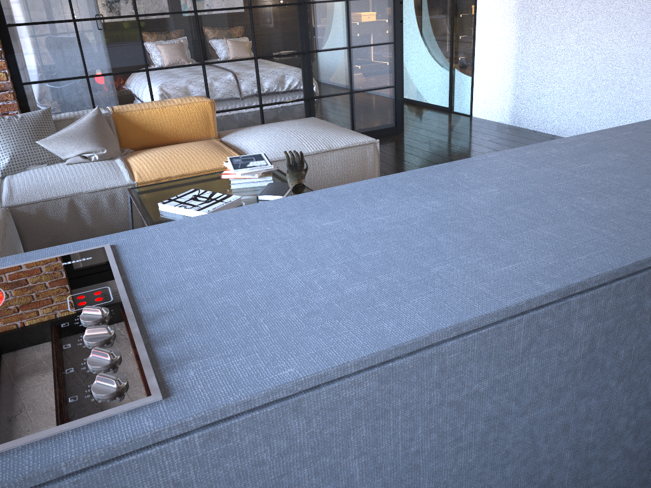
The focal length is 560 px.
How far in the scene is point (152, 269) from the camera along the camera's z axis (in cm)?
93

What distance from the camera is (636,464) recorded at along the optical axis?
1.07m

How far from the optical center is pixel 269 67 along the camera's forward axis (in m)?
4.57

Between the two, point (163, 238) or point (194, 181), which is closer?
point (163, 238)

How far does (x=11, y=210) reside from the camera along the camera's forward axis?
289 centimetres

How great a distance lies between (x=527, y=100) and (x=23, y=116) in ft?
13.3

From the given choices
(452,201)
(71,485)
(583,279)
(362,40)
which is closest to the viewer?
(71,485)

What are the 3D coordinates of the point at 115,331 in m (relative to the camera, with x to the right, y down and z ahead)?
(-0.28, 0.11, 0.75)

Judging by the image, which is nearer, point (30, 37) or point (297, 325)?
point (297, 325)

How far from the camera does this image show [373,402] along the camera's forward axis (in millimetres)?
702

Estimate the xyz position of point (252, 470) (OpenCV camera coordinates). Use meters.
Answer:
(-0.09, 0.26, 0.65)

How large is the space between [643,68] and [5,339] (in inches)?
177

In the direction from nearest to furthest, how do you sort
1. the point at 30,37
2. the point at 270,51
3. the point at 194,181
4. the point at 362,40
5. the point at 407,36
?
the point at 194,181
the point at 30,37
the point at 270,51
the point at 362,40
the point at 407,36

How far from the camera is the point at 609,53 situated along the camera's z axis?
425 centimetres

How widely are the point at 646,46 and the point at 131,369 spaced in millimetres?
4437

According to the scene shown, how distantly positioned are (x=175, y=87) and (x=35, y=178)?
1.53m

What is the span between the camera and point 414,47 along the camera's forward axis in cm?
644

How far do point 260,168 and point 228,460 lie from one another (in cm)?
219

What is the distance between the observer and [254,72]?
4537mm

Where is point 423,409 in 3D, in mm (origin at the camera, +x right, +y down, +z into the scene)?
(130, 215, 748)

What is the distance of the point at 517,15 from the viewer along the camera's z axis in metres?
4.98

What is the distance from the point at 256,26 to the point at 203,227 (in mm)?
3752
